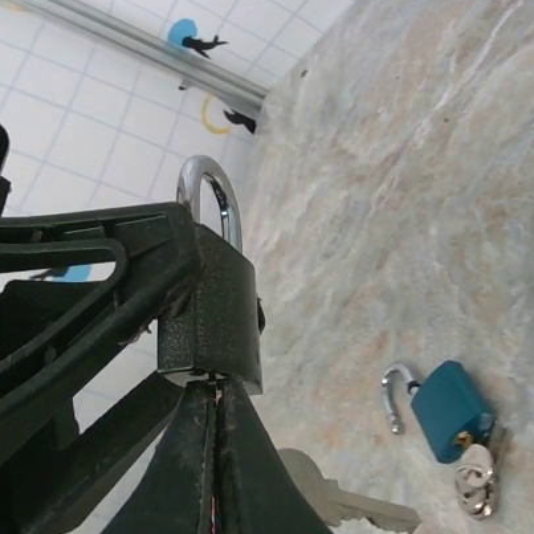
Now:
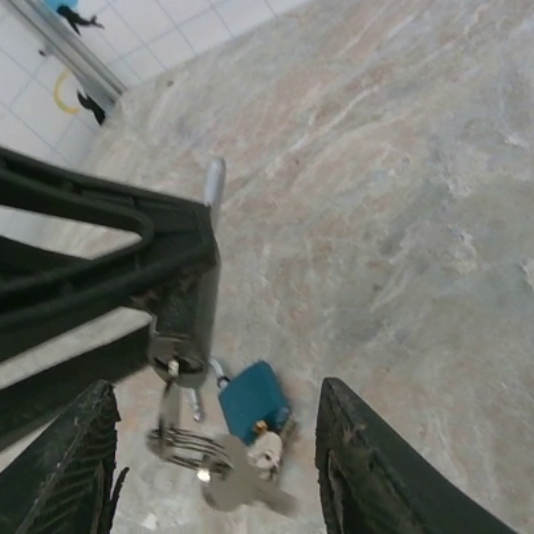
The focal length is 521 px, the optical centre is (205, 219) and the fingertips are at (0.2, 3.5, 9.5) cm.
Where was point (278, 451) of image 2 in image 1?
[490, 465]
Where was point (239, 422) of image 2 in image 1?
[437, 433]
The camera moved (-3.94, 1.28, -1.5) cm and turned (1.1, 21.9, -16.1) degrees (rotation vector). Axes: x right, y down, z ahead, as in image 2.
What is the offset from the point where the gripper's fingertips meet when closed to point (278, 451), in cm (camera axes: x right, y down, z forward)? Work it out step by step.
In image 1: (490, 465)
Lens distortion: small
Corrected for the turn = (490, 465) rotated by (-1.1, -21.9, 16.1) degrees = (200, 490)
Parallax in x = 200 - 278 = -78 px
Pixels from centre = 200 - 205 = -5 px
Depth = (focal length · move right - pixels from centre · move ahead) / parallax = (521 · (-3.94) - (-5) · (-1.5)) / (-78) = (-2052.74 - 7.5) / (-78) = -2060.24 / (-78) = 26.4 cm
Right of the camera = (x - centre x) · depth / focal length = (278 - 205) · 26.4 / 521 = 3.7 cm
Down from the camera = (y - centre y) · depth / focal length = (451 - 219) · 26.4 / 521 = 11.8 cm
Offset = (right, down, depth) - fingertips = (3.7, 11.8, 26.4) - (0.2, 3.5, 9.5) = (3.5, 8.3, 16.9) cm
Between the fingers? no
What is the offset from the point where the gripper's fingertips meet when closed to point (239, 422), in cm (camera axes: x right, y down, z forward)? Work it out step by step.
In image 1: (437, 433)
Lens distortion: small
Corrected for the turn = (437, 433) rotated by (-1.1, -21.9, 16.1) degrees = (164, 456)
Parallax in x = 164 - 239 = -75 px
Pixels from centre = 164 - 205 = -41 px
Depth = (focal length · move right - pixels from centre · move ahead) / parallax = (521 · (-3.94) - (-41) · (-1.5)) / (-75) = (-2052.74 - 61.5) / (-75) = -2114.24 / (-75) = 28.2 cm
Right of the camera = (x - centre x) · depth / focal length = (239 - 205) · 28.2 / 521 = 1.8 cm
Down from the camera = (y - centre y) · depth / focal length = (422 - 219) · 28.2 / 521 = 11.0 cm
Offset = (right, down, depth) - fingertips = (1.8, 11.0, 28.2) - (0.2, 3.5, 9.5) = (1.6, 7.5, 18.7) cm
Between the fingers? no
